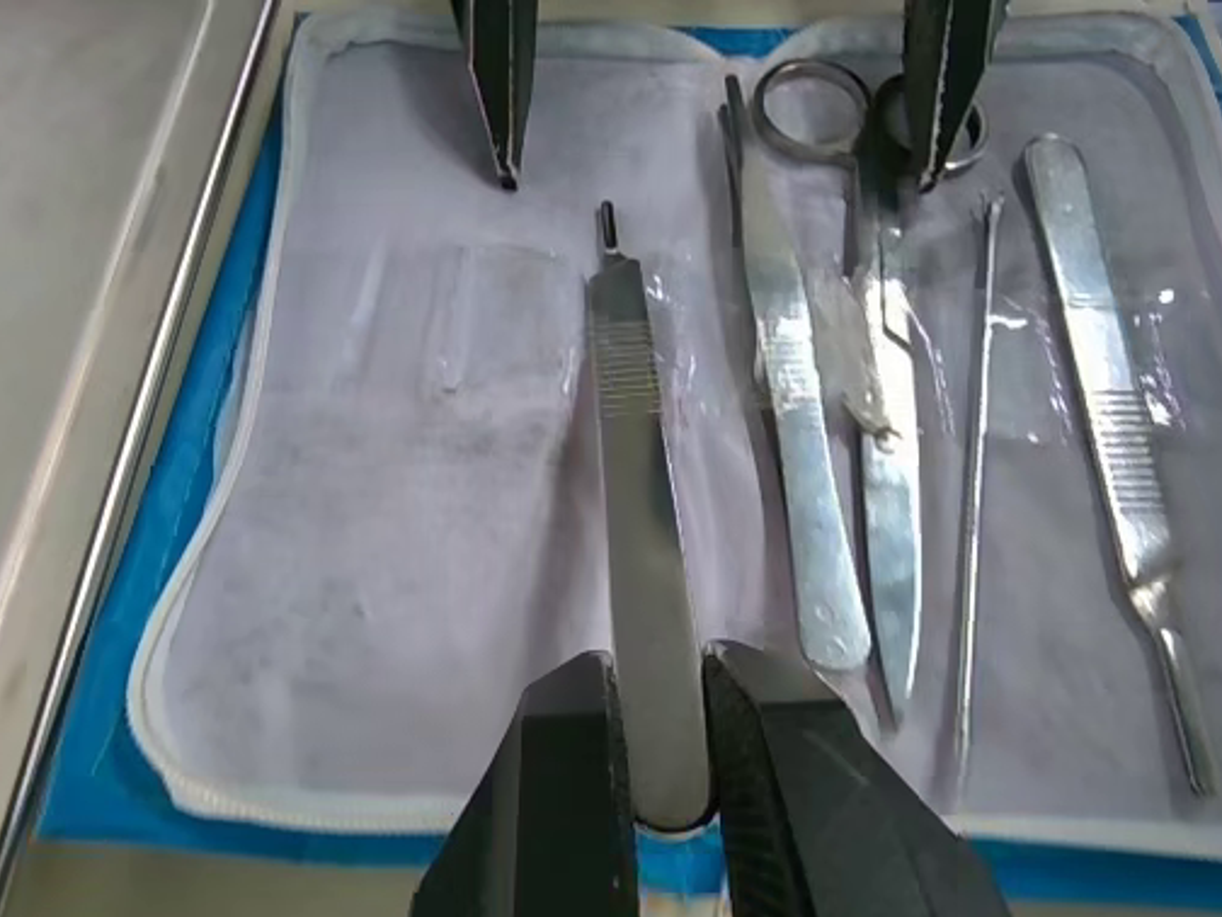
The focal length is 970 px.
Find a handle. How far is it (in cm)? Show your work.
Pixel: (1169, 644)
Edge pixels: (1168, 628), (1207, 796)
Span in pixels = √((1207 - 1168)² + (796 - 628)²) = 172 px
True span ≈ 2.3 cm
Depth = focal length · true span / span in pixels = 970 · 2.3 / 172 = 13.0 cm
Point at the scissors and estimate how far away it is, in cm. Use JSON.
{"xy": [874, 151], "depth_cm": 17.2}
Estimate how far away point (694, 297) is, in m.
0.160
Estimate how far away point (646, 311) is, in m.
0.152
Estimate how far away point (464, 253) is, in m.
0.168
